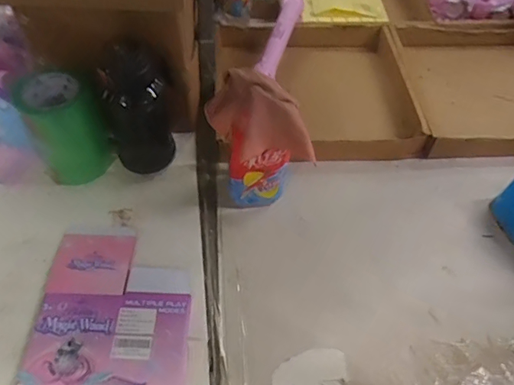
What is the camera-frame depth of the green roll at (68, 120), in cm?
73.5
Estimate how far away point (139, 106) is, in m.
0.674
